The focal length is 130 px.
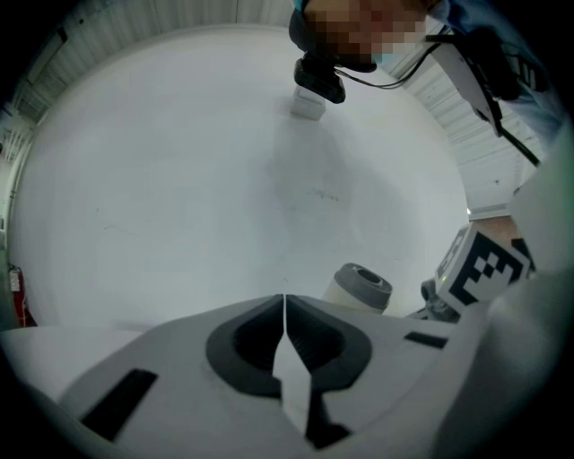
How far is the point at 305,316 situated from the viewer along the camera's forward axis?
77mm

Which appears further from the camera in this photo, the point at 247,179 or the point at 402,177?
the point at 402,177

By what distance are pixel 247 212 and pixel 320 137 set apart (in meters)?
0.263

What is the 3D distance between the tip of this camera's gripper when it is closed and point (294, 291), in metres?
0.165

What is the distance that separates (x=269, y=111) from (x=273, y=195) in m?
0.231

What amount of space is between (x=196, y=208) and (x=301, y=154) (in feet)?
0.828

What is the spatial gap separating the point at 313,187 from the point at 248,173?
141 mm

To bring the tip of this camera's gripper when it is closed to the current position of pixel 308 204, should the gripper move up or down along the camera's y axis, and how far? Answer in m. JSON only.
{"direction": "up", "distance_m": 0.107}

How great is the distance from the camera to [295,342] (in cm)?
8.8

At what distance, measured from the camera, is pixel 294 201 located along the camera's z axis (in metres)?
0.276

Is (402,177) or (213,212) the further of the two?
(402,177)

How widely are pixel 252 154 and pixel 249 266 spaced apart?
0.757 ft

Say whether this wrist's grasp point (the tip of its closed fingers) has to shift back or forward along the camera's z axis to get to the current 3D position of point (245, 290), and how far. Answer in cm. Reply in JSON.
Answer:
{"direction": "forward", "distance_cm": 12.7}

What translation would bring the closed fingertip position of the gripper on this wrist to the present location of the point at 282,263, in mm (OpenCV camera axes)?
(-17, 12, 149)

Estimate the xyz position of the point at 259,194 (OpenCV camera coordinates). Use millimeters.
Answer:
(-55, -71, 261)

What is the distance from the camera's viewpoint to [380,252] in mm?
321

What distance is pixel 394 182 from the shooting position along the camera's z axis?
13.99 inches

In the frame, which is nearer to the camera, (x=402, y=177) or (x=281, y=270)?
(x=281, y=270)

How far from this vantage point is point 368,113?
35.3cm

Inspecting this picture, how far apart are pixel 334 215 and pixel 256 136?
252 millimetres

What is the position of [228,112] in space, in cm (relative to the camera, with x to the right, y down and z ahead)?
(-14.4, -28.6, 25.1)

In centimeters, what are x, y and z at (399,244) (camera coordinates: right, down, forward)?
(34.3, 4.5, 34.4)

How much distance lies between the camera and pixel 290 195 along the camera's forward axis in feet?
0.900

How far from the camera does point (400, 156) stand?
0.376 metres

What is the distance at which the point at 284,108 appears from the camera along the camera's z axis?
28.6 centimetres
